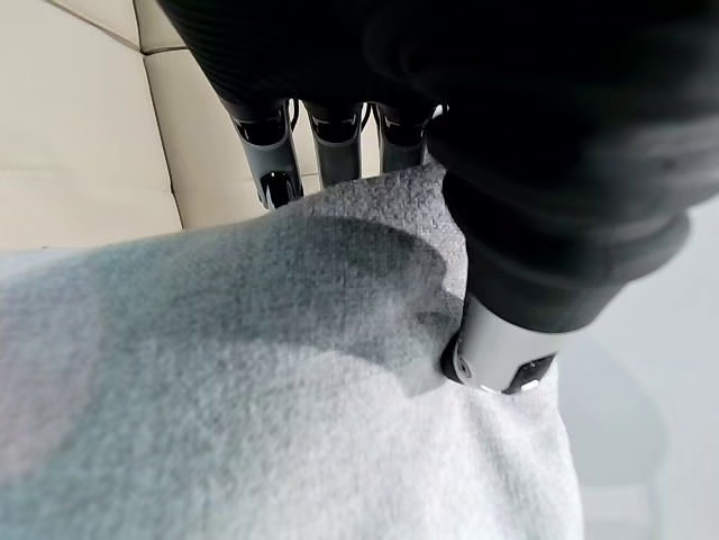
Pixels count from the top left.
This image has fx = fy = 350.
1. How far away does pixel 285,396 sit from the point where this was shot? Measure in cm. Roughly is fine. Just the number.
8
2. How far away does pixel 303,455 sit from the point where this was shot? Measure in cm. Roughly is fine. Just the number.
8
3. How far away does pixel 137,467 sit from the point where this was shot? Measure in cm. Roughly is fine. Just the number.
7
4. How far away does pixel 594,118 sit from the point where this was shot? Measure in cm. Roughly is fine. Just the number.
4
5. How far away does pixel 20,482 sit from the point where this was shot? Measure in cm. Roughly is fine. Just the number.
7
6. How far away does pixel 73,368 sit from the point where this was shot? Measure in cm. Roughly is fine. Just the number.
8
